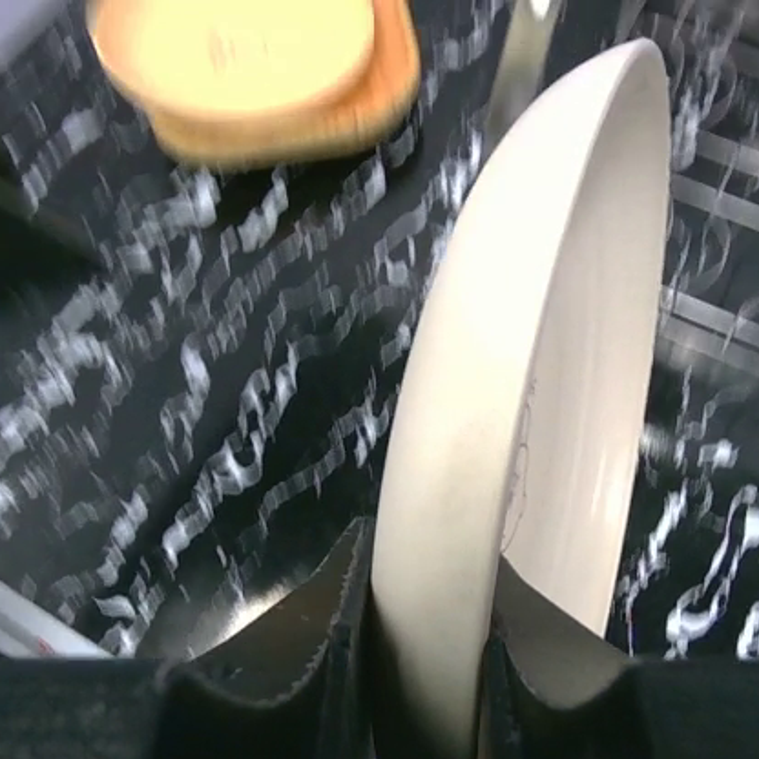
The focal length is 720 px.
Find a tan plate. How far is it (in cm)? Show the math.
Location: (201, 59)
Edges: (101, 61), (369, 61)
Size in the image = 369 - 101 = 268 px
Actual size ≈ 18.4 cm
Distance = focal length × actual size / size in the image = 720 × 18.4 / 268 = 49.4 cm
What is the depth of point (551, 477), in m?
0.233
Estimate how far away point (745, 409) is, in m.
0.451
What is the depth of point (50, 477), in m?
0.452
